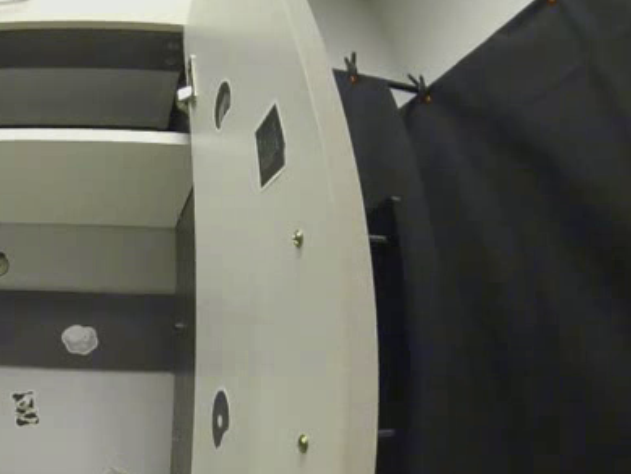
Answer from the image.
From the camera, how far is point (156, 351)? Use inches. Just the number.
24.7
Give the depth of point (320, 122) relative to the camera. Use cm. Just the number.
21.8
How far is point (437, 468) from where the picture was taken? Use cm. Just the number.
86.2
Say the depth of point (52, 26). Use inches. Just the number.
18.1
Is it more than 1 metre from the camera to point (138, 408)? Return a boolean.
false
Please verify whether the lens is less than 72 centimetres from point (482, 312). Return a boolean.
false
